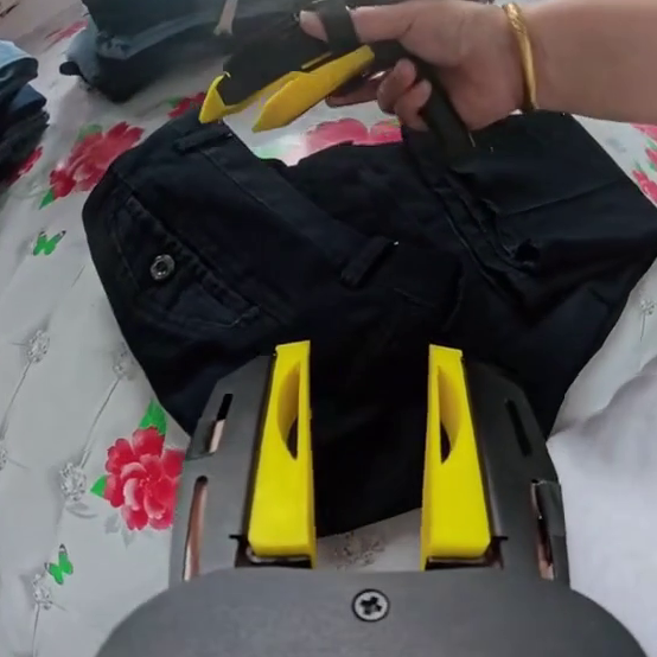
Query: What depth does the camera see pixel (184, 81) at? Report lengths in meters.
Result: 0.412
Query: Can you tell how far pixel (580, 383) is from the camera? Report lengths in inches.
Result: 9.2
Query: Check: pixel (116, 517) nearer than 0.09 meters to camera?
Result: No.
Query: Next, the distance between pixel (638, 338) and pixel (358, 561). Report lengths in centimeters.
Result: 34.5
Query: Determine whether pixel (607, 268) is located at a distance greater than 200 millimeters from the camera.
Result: Yes.
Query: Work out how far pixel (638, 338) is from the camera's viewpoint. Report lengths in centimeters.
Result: 25.0
